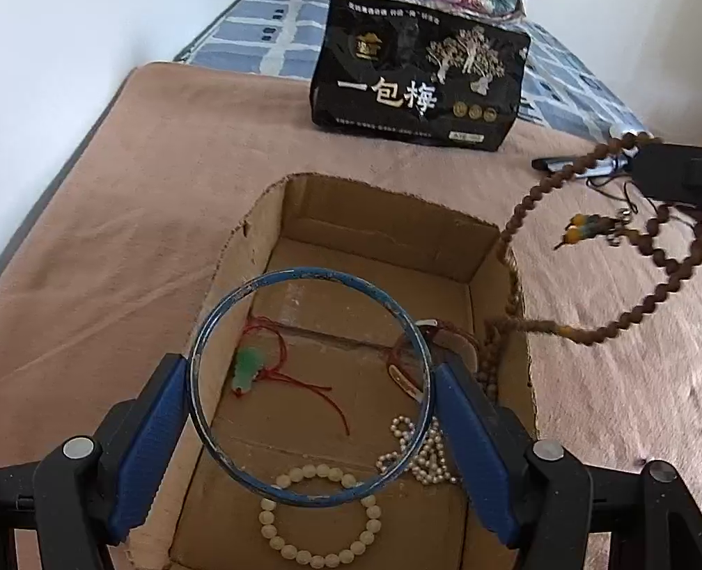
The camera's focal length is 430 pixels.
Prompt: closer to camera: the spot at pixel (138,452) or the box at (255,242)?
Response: The spot at pixel (138,452).

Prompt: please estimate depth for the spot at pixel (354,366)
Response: Approx. 26.2 centimeters.

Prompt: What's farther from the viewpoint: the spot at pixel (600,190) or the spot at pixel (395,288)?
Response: The spot at pixel (600,190).

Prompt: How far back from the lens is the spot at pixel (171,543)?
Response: Approx. 17.2 centimeters.

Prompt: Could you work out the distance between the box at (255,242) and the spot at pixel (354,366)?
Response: Approx. 9.9 centimeters.

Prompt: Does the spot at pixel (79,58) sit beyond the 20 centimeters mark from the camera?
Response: Yep.

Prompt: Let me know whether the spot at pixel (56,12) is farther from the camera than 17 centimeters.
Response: Yep.

